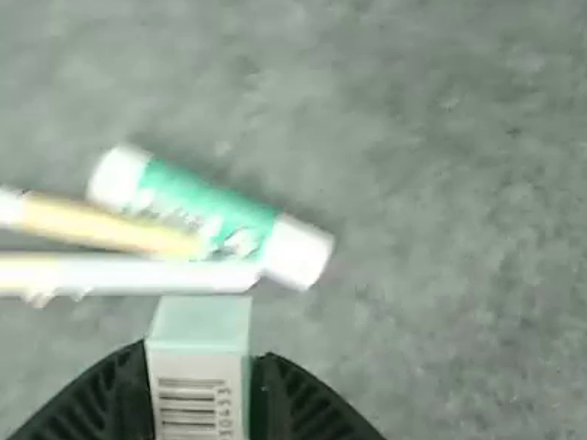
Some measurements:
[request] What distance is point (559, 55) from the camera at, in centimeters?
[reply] Its depth is about 24.1cm.
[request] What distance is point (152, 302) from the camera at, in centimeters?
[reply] Its depth is about 24.2cm.
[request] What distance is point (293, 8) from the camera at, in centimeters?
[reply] Its depth is about 23.3cm.
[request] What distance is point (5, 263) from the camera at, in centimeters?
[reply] Its depth is about 22.9cm.
